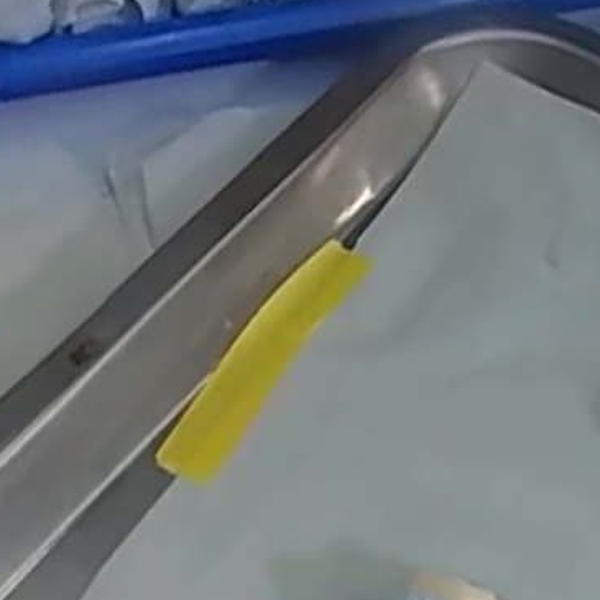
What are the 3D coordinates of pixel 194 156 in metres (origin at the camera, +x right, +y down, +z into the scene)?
(-0.028, -0.037, 0.318)

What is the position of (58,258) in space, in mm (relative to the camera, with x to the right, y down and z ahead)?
(-68, -11, 337)

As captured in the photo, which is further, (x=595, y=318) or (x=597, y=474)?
(x=595, y=318)

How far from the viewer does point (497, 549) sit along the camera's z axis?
264mm

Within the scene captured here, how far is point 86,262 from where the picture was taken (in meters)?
0.332

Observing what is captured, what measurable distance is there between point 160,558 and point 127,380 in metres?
0.042

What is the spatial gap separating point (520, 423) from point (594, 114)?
97mm

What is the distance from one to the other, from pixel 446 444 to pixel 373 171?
0.080 meters

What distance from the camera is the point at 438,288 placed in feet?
0.984

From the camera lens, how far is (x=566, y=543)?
0.867 ft

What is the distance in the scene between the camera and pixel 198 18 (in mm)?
328

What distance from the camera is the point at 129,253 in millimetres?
327

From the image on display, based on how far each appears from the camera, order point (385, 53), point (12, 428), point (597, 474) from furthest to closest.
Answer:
point (385, 53), point (597, 474), point (12, 428)

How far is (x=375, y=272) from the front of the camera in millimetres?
307

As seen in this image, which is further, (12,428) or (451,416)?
(451,416)

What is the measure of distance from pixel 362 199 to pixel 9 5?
0.102 m

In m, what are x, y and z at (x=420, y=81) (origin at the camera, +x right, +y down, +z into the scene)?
(0.032, -0.058, 0.329)

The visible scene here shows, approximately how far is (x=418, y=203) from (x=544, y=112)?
4.8cm

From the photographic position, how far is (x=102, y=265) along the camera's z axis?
1.085 ft

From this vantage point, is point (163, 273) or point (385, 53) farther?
point (385, 53)

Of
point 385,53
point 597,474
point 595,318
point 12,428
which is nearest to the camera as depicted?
point 12,428

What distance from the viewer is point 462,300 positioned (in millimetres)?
301
